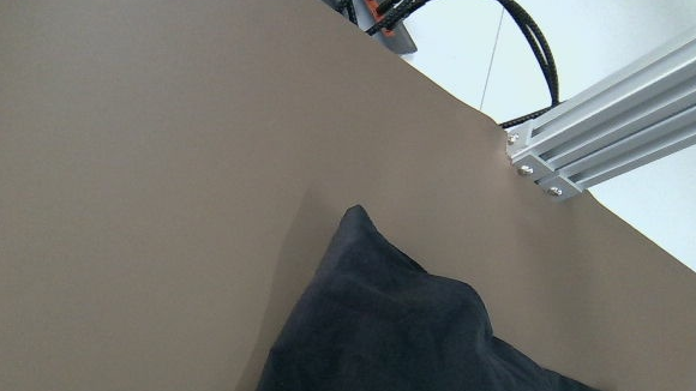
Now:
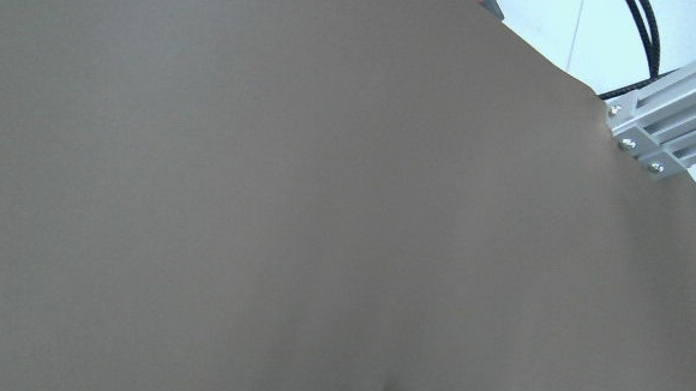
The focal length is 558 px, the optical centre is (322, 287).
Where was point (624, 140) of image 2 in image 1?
[523, 167]
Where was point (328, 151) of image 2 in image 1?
[224, 190]
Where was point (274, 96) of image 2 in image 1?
[168, 139]
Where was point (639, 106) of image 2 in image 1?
[533, 135]
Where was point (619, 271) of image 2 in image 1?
[521, 291]
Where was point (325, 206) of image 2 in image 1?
[221, 243]
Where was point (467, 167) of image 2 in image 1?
[366, 199]
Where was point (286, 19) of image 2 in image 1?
[181, 65]
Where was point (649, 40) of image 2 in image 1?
[547, 70]
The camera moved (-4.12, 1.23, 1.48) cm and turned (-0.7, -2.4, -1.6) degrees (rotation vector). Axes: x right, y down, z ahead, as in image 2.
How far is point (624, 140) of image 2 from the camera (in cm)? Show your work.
Match in image 1: (523, 167)
Lens distortion: small
Without the rotation = (523, 167) rotated by (0.7, 2.4, 1.6) degrees = (554, 164)
Shift in x = 554 − 624 = -70 px
Pixels from centre = 554 − 322 = 232 px
Depth = (focal length × move right − pixels from centre × move ahead) / shift = (558 × (-4.12) − 232 × 1.48) / (-70) = (-2298.96 − 343.36) / (-70) = -2642.32 / (-70) = 37.7 cm
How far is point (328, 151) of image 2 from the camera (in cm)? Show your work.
Match in image 1: (224, 190)
Lens distortion: small
Without the rotation = (224, 190) rotated by (0.7, 2.4, 1.6) degrees = (251, 181)
Shift in x = 251 − 328 = -77 px
Pixels from centre = 251 − 322 = -71 px
Depth = (focal length × move right − pixels from centre × move ahead) / shift = (558 × (-4.12) − (-71) × 1.48) / (-77) = (-2298.96 − (-105.08)) / (-77) = -2193.88 / (-77) = 28.5 cm
